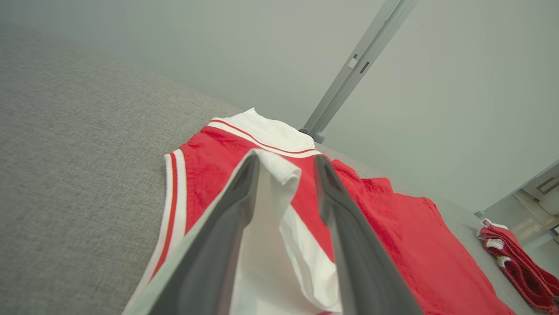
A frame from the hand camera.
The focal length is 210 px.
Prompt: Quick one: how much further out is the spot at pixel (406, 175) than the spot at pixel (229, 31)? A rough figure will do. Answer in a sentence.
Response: I'd say 33 cm.

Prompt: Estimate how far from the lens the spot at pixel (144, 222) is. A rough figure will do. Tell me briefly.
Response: About 14 cm.

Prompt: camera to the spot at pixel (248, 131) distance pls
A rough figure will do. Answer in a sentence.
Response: I'd say 27 cm.

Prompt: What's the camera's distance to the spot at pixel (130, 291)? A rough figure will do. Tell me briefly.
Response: Roughly 11 cm from the viewpoint.

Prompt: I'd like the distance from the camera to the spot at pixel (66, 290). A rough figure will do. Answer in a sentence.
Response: The spot at pixel (66, 290) sits about 10 cm away.

